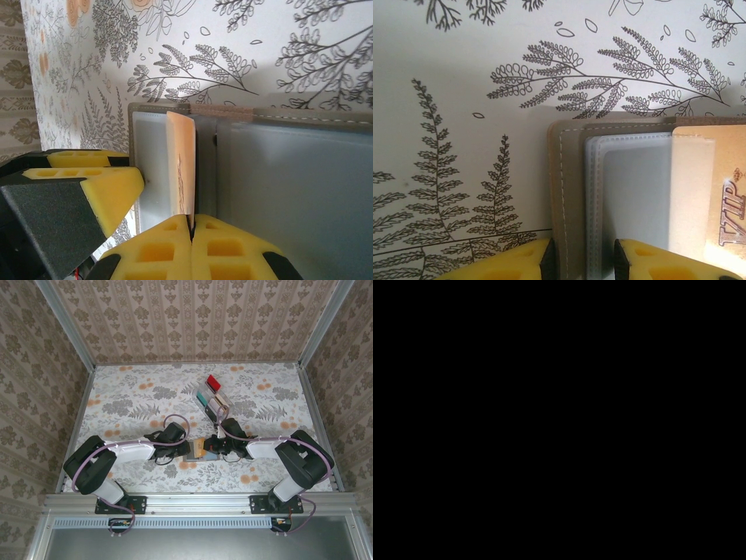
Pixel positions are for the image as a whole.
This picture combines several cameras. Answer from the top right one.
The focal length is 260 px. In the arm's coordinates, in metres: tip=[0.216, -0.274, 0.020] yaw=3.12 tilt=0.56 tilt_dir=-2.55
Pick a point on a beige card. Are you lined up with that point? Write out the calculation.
Beige card: pixel (739, 181)
Spot straight below the gripper: (585, 250)
Error right in the image ≈ 0.064 m
Error up in the image ≈ 0.021 m
Image right, in the arm's axes = (cos(yaw), sin(yaw)) = (cos(3.12), sin(3.12)) = (-1.000, 0.022)
Image up, in the arm's axes = (-sin(yaw), cos(yaw)) = (-0.022, -1.000)
Move = error right × image right + error up × image up = 0.064 × (-1.000, 0.022) + 0.021 × (-0.022, -1.000) = (-0.064, -0.020) m
Goal = tip + move = (0.216, -0.274) + (-0.064, -0.020) = (0.152, -0.294) m
Length of the move = √((-0.064)² + (-0.020)²) = 0.067 m
Lined up (within 0.02 m)? 0.067 ≥ 0.02, so no
